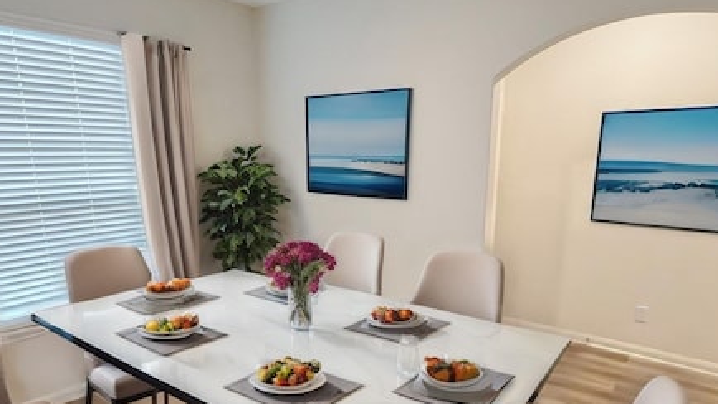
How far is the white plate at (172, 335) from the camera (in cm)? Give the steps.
Endpoints: (138, 333), (200, 330)
Real size ≈ 22.8 cm
Size in pixels = √((200 − 138)² + (333 − 330)²) = 62 px
Focal length ≈ 470 px
Depth = focal length × real size / size in pixels = 470 × 22.8 / 62 = 172.8 cm
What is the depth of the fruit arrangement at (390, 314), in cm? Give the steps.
Endpoints: (370, 313), (415, 317)
Real size ≈ 18.3 cm
Size in pixels = √((415 − 370)² + (317 − 313)²) = 45 px
Depth = focal length × real size / size in pixels = 470 × 18.3 / 45 = 191.1 cm
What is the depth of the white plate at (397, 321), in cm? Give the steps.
Endpoints: (367, 317), (425, 322)
Real size ≈ 23.6 cm
Size in pixels = √((425 − 367)² + (322 − 317)²) = 58 px
Depth = focal length × real size / size in pixels = 470 × 23.6 / 58 = 191.2 cm
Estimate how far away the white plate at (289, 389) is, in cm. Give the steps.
Endpoints: (249, 382), (327, 379)
Real size ≈ 22.6 cm
Size in pixels = √((327 − 249)² + (382 − 379)²) = 78 px
Depth = focal length × real size / size in pixels = 470 × 22.6 / 78 = 136.2 cm
